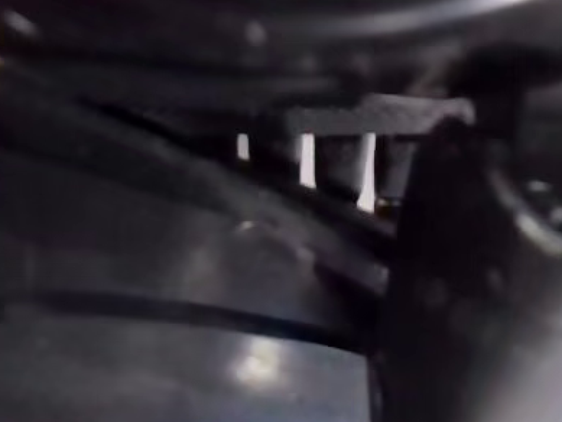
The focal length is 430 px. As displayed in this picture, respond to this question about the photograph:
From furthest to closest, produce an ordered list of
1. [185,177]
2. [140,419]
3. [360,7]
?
[140,419] → [185,177] → [360,7]

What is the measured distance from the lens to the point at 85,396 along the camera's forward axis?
0.094 meters

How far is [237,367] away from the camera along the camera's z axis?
0.301ft

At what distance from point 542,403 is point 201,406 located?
0.071 meters

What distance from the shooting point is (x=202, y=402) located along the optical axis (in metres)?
0.096

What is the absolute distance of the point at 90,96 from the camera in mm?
63

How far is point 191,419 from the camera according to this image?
9.9 cm

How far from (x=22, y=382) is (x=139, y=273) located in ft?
0.124

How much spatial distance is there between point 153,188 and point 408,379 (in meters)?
0.052

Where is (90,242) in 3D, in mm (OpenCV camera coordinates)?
(-34, 6, 79)

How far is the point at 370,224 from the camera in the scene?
8.0cm

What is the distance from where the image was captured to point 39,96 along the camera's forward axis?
0.067 meters

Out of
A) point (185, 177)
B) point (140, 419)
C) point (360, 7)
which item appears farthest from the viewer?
point (140, 419)

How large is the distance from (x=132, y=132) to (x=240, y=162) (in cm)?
1.9

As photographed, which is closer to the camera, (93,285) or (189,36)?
(189,36)

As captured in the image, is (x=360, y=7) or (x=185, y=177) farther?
(x=185, y=177)

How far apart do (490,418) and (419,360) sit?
1.2 centimetres

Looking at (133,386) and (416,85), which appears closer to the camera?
(416,85)

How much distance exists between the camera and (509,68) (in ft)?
0.173

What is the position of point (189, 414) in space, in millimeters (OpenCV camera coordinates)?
(-21, 47, 98)

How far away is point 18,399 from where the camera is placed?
0.305ft

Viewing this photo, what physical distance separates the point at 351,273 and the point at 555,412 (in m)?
0.039

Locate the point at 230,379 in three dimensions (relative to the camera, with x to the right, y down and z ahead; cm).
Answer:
(-1.1, 3.7, 9.3)
